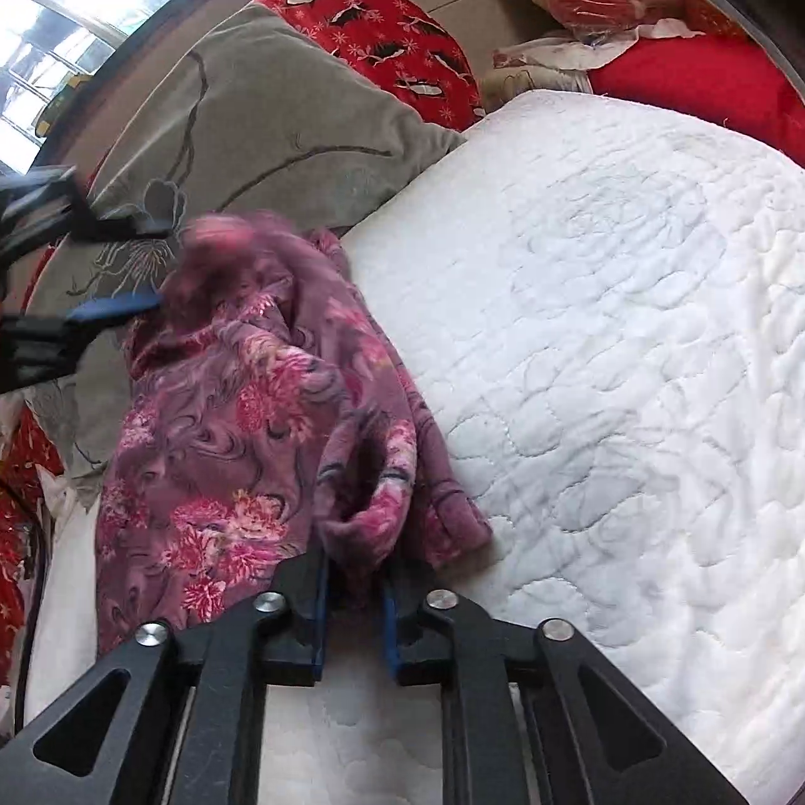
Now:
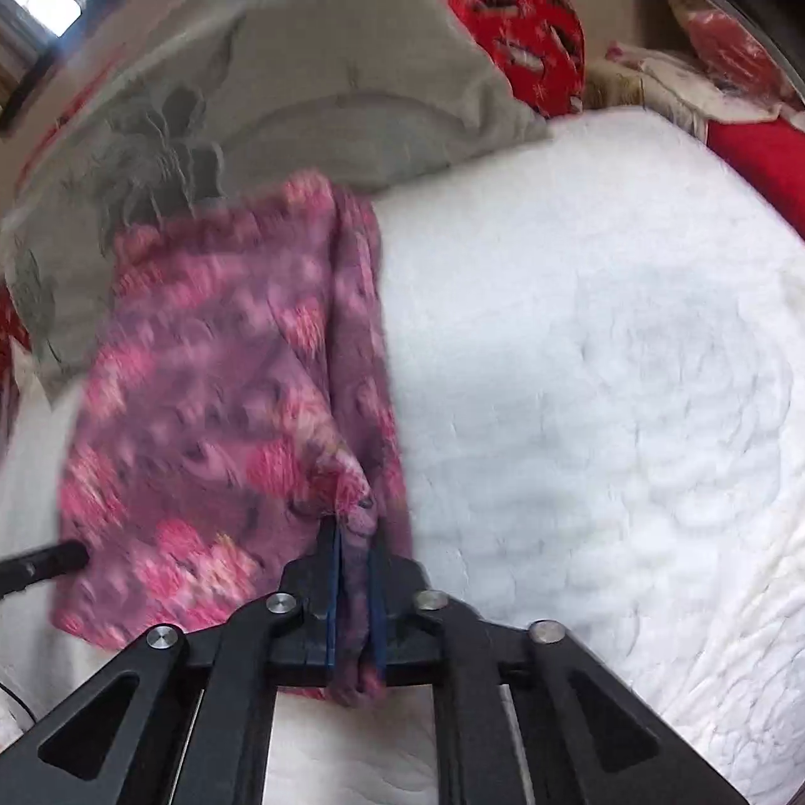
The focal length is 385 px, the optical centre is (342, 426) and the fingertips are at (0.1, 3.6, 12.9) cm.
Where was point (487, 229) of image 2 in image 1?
[431, 214]
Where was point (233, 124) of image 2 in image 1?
[210, 207]
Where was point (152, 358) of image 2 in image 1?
[165, 391]
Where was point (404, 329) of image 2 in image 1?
[389, 297]
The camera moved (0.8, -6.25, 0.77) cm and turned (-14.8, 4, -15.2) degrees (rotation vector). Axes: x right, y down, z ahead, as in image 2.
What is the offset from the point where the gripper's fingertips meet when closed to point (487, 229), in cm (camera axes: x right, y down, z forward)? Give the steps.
Match in image 1: (431, 214)
Lens distortion: significant, but it mostly cancels in the depth
With the camera's turn undone = (431, 214) rotated by (14.8, -4, 15.2) degrees = (493, 103)
Shift in y = 103 - 229 = -126 px
Pixels from centre = 103 - 426 = -323 px
Depth = (focal length × move down - pixels from centre × move ahead) / shift = (385 × (-6.25) - (-323) × 0.77) / (-126) = (-2406.25 - (-248.71)) / (-126) = -2157.54 / (-126) = 17.1 cm
Right of the camera ≈ 7.6 cm
Down from the camera ≈ -10.2 cm
From the fingertips = (right, down, depth) - fingertips = (7.6, -10.2, 17.1) - (0.1, 3.6, 12.9) = (7.5, -13.8, 4.2) cm
Is that point where the fingertips would close? no
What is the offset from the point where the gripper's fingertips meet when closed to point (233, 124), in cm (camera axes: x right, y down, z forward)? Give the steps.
Match in image 1: (210, 207)
Lens distortion: too large to triangulate
Depth ≈ 19.8 cm
Right of the camera ≈ -7.6 cm
Down from the camera ≈ -21.0 cm
From the fingertips = (right, down, depth) - fingertips = (-7.6, -21.0, 19.8) - (0.1, 3.6, 12.9) = (-7.7, -24.6, 6.9) cm
Is that point where the fingertips would close? no
